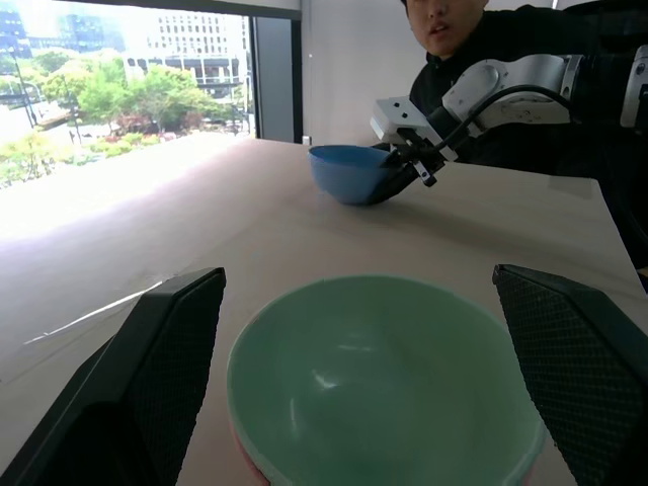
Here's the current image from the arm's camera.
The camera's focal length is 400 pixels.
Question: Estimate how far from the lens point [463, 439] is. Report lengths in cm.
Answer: I'd estimate 20.1 centimetres.

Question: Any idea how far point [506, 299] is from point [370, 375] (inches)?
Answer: Around 6.1 inches, point to point.

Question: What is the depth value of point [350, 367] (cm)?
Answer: About 24.2 centimetres from the camera.

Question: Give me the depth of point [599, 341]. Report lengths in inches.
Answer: Roughly 2.6 inches.

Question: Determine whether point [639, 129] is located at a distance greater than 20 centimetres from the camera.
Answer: yes

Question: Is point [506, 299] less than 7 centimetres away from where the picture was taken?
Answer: no

